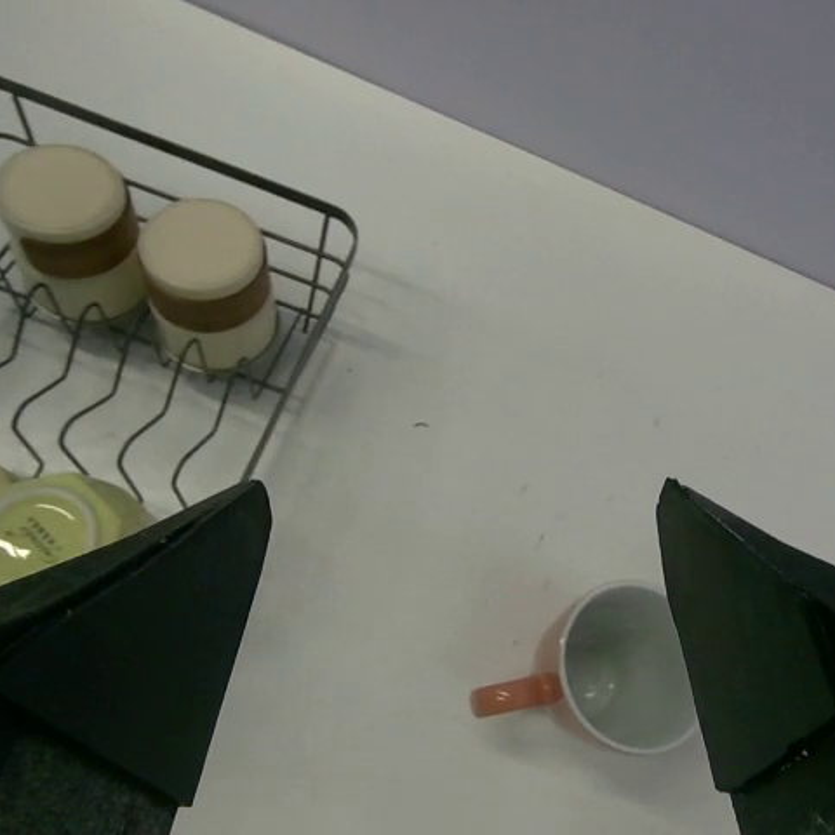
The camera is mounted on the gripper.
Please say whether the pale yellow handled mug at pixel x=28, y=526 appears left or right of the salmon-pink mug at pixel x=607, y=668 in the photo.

Left

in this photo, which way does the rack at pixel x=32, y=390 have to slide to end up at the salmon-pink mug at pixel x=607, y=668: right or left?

Right

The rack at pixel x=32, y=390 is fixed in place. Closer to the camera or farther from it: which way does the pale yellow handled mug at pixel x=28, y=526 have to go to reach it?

Farther

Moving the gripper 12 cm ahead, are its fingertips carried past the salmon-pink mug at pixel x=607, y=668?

Yep

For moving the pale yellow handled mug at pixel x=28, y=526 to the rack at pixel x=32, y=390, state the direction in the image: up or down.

Up

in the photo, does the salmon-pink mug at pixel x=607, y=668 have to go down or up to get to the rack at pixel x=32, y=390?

Up

